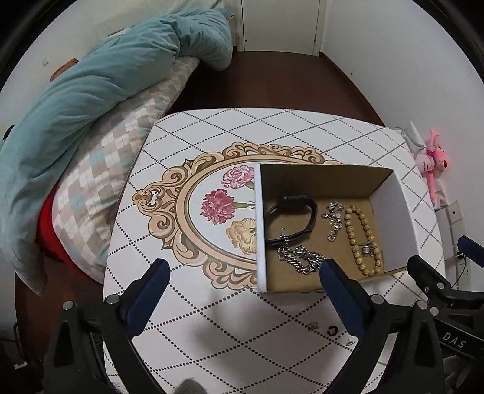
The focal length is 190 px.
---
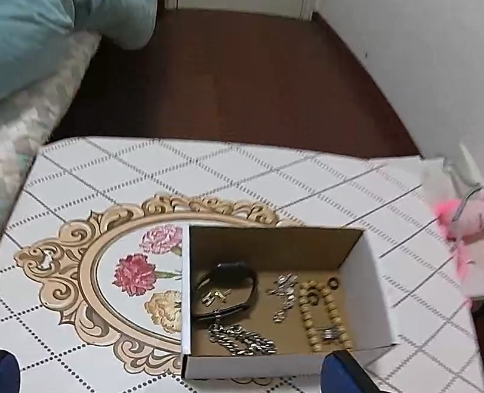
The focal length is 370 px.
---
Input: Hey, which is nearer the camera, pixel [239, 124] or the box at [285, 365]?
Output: box at [285, 365]
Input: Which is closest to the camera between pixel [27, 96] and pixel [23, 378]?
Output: pixel [23, 378]
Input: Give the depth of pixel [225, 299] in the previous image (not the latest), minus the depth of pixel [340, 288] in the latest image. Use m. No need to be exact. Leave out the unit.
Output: -0.19
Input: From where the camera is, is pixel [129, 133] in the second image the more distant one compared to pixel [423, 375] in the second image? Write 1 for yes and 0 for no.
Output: 1
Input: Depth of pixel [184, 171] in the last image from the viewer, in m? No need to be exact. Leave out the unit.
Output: 0.46
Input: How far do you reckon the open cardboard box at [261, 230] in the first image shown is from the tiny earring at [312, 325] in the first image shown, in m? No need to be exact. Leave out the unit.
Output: 0.13
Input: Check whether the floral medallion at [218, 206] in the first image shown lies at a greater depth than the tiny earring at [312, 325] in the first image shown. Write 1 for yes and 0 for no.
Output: 1
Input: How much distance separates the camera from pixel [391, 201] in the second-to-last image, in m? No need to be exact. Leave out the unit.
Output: 0.18
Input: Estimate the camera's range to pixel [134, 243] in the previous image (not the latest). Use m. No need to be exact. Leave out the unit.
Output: 0.22
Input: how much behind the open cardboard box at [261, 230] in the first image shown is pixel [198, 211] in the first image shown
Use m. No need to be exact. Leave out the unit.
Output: 0.09
